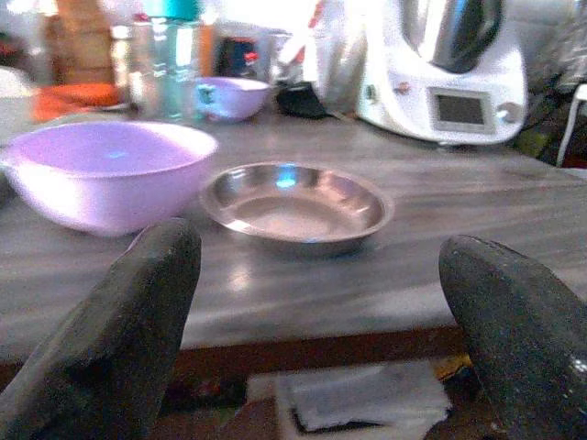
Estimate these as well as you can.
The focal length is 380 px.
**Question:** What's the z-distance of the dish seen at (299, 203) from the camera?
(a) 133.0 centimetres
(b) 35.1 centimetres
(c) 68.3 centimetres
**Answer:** b

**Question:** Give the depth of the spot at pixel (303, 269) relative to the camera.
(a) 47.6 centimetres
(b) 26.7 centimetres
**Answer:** b

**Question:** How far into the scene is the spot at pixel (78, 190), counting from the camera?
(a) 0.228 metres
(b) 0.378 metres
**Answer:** a

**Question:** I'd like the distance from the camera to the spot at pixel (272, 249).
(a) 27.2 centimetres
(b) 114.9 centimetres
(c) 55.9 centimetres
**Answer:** a

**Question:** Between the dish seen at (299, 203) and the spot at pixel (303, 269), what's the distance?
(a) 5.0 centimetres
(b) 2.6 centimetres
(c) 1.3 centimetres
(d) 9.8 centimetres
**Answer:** d

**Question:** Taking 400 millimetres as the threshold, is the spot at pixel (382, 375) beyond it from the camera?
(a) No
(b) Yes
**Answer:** b

